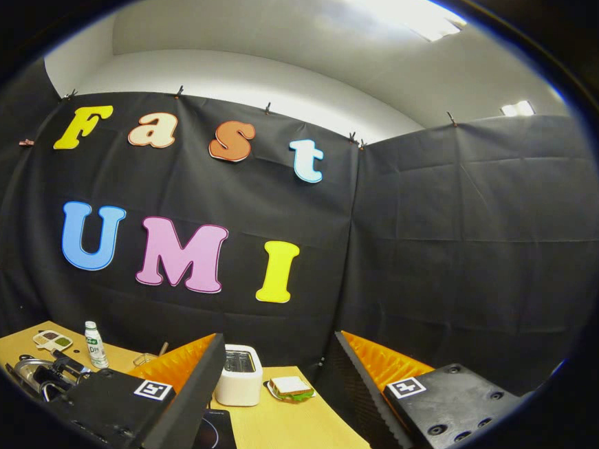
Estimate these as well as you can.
How do the sandwich at pixel (288, 386) and the surface at (231, 194) compare, which is closer to the camera? -> The sandwich at pixel (288, 386)
How do the surface at (161, 285) and the toaster at pixel (240, 376) compare, which is closer to the camera? -> The toaster at pixel (240, 376)
How do the surface at (343, 265) and the surface at (115, 190) compare, which is closer to the camera? -> The surface at (115, 190)
How do the surface at (329, 258) and the surface at (408, 324) compare, which is closer to the camera? -> The surface at (408, 324)
Depth estimate for the surface at (298, 203), please. -> 106.2 centimetres
